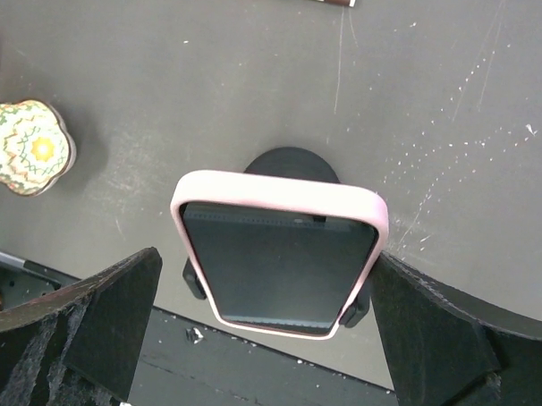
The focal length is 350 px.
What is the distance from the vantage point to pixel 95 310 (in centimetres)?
9.2

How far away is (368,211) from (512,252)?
339 mm

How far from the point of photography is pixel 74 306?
8.4cm

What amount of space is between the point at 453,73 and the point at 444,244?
177 millimetres

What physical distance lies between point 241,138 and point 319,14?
0.496ft

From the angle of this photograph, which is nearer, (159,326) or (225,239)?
(225,239)

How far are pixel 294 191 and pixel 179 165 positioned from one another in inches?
11.34

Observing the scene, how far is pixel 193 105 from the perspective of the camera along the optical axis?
37.5cm

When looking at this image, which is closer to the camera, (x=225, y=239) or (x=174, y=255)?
(x=225, y=239)

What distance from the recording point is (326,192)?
115mm

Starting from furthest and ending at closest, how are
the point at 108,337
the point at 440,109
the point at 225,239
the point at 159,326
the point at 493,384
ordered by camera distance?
the point at 159,326
the point at 440,109
the point at 225,239
the point at 108,337
the point at 493,384

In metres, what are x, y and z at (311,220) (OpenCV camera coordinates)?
(0.014, 0.006, 0.117)

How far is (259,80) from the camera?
0.370 m

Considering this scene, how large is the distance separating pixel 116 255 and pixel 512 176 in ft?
1.421

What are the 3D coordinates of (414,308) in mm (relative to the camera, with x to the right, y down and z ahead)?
(42, 31, 101)

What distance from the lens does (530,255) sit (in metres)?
0.363

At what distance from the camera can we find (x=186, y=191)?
0.381ft

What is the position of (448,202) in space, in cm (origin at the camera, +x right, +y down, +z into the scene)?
(18.6, 0.0, 36.5)

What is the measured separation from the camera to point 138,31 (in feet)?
1.229

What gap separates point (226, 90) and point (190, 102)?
40 millimetres

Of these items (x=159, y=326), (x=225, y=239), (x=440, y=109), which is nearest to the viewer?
(x=225, y=239)

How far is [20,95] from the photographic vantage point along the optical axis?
1.263ft

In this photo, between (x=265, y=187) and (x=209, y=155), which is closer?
(x=265, y=187)
